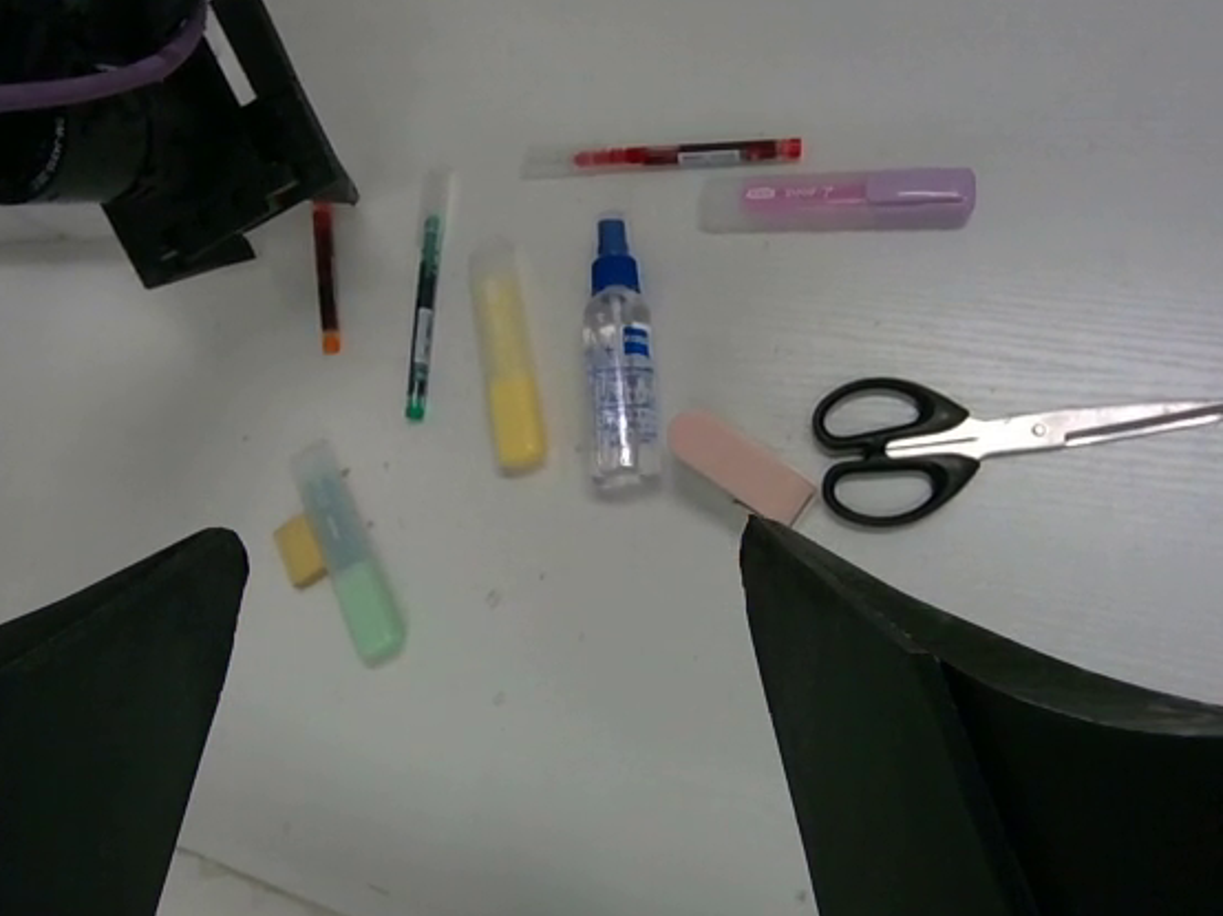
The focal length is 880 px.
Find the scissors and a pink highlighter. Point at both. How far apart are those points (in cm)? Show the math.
Scissors: pixel (945, 442), depth ≈ 35.9 cm
Pink highlighter: pixel (897, 199), depth ≈ 38.2 cm
Offset across the image ≈ 10.7 cm
Depth offset = 38.2 - 35.9 = 2.3 cm
Straight-line distance = √(offset across the image² + depth offset²) = √(10.7² + 2.3²) = 10.9 cm
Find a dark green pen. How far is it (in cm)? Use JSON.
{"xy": [440, 182], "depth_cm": 48.3}
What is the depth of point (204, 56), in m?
0.37
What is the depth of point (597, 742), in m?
0.39
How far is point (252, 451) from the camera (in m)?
0.48
